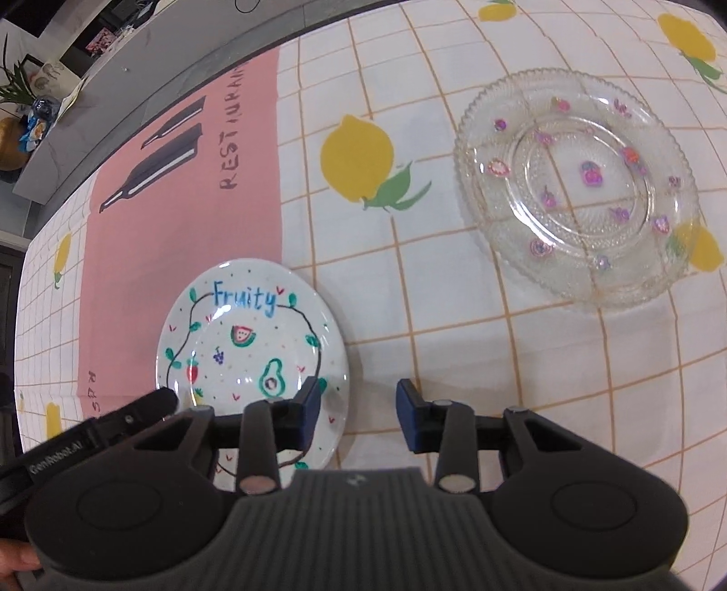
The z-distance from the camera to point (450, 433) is 0.077 m.
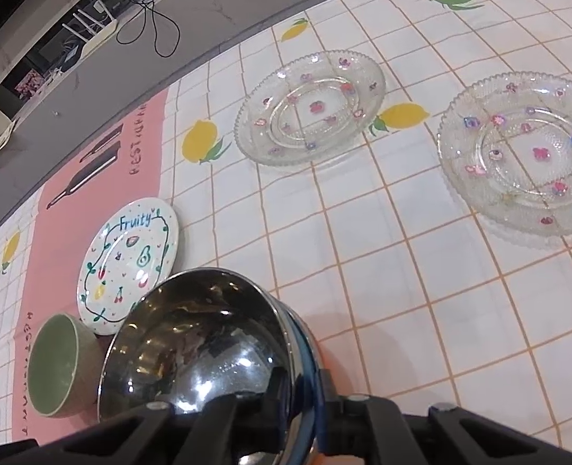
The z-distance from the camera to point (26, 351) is 0.431 m.
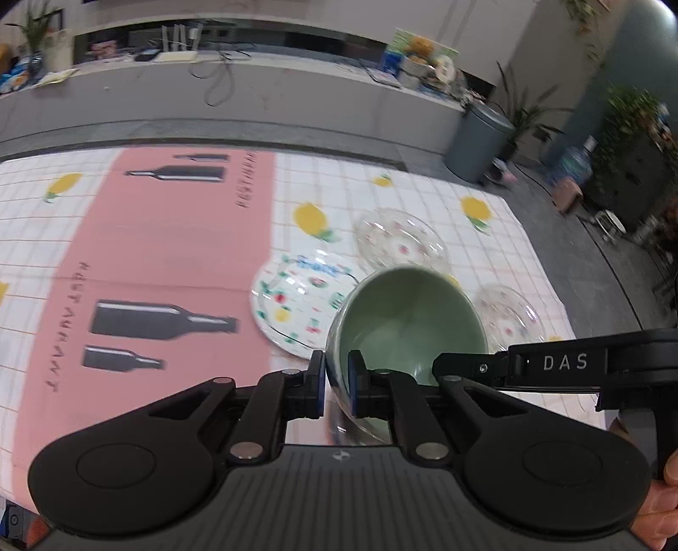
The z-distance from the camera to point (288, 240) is 0.424 m.
